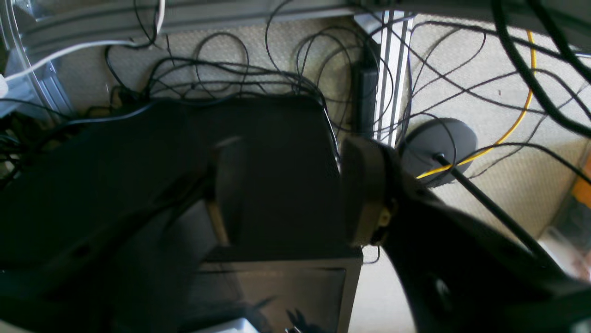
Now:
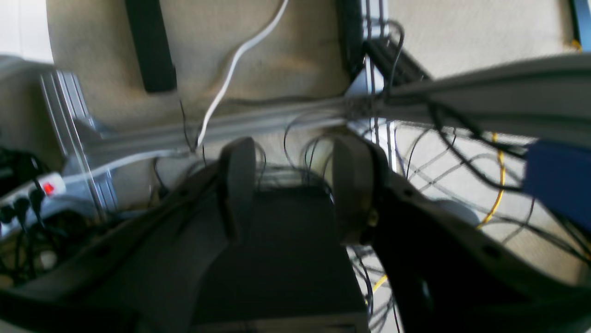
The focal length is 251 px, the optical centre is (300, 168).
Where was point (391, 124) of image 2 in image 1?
[410, 22]
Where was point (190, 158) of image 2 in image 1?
[152, 50]
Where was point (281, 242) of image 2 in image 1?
[265, 166]
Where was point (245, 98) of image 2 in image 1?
out of view
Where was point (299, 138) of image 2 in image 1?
[290, 33]
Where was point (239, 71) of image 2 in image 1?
out of view
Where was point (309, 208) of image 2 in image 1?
[298, 125]
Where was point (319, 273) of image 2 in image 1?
[308, 208]
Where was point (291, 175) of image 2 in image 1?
[278, 83]
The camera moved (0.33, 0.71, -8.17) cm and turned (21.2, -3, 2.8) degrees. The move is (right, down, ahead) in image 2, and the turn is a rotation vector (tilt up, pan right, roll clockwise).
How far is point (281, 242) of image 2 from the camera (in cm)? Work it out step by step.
In image 1: (265, 166)
Lens distortion: small
With the camera's turn undone = (265, 166) rotated by (-21.2, 3, -2.8) degrees = (279, 264)
Disparity in y = 264 - 242 = 22 px
Pixels from centre = 264 - 168 = 96 px
Depth = (focal length * move down - pixels from centre * move ahead) / disparity = (251 * 0.71 - 96 * (-8.17)) / 22 = (178.21 - (-784.32)) / 22 = 962.53 / 22 = 43.8 cm
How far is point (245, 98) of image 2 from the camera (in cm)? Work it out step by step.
In image 1: out of view, so can't triangulate
Estimated depth ≈ 70.1 cm
